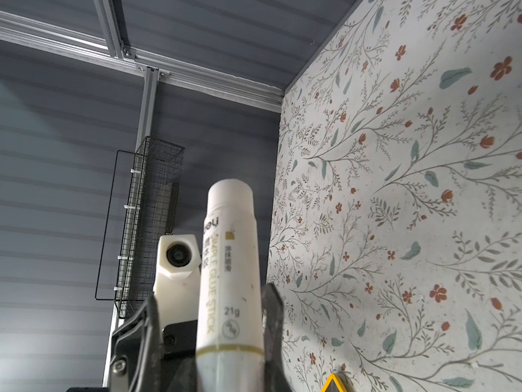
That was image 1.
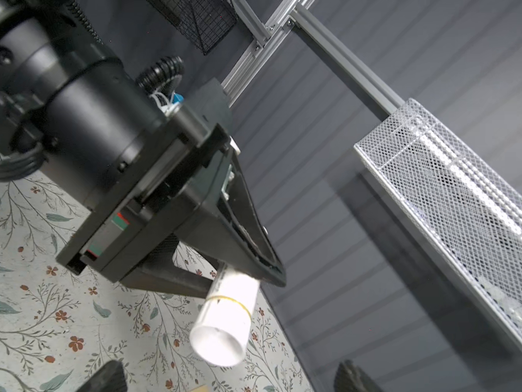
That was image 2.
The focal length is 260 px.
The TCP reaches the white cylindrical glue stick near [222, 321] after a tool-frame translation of 0.1 in left, 0.2 in up and 0.8 in forward.
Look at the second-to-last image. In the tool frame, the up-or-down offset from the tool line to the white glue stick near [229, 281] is 1.2 in up.
